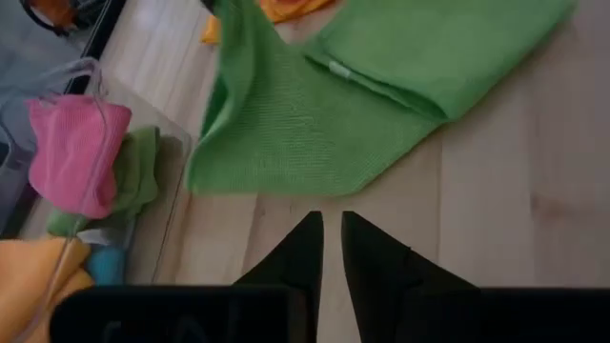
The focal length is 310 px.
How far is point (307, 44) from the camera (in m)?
0.291
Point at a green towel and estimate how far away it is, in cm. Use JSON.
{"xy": [325, 106], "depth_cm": 24.7}
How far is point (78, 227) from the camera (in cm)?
26.9
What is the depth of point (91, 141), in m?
0.256
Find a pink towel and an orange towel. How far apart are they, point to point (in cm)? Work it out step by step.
Pink towel: at (67, 120), depth ≈ 26.0 cm
Orange towel: at (29, 257), depth ≈ 24.2 cm
Offset in the image plane ≈ 11.3 cm
Depth offset = 26.0 - 24.2 = 1.8 cm
Straight-line distance = √(offset in the image plane² + depth offset²) = √(11.3² + 1.8²) = 11.4 cm
